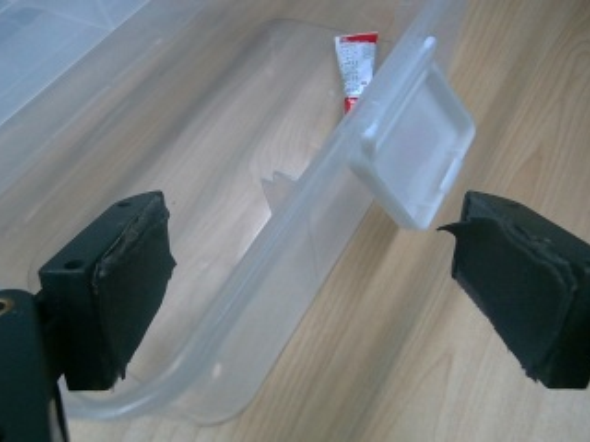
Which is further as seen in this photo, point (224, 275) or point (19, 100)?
point (19, 100)

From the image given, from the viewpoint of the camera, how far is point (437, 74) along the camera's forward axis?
182 millimetres

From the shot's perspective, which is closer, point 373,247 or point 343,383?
point 343,383

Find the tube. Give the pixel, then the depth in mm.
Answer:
(354,65), 289 mm

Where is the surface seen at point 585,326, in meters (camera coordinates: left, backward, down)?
(-0.048, -0.067, 0.018)

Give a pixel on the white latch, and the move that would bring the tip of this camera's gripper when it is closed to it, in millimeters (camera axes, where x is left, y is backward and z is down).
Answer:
(417,151), offset (-50, -74, -34)

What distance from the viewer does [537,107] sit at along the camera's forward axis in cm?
27.1

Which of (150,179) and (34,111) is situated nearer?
(150,179)

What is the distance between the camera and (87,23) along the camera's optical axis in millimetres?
392

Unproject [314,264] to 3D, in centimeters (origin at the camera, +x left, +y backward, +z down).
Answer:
(-1.1, -23.0, 2.5)

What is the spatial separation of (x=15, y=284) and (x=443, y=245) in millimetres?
263

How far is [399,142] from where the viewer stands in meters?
0.18

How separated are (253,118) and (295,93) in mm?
39

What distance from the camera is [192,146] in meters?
0.29

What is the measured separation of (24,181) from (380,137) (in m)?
0.27

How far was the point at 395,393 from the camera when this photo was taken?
0.19m

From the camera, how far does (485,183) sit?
0.805 ft

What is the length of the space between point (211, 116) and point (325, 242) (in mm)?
140

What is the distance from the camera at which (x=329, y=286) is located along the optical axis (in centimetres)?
22.4
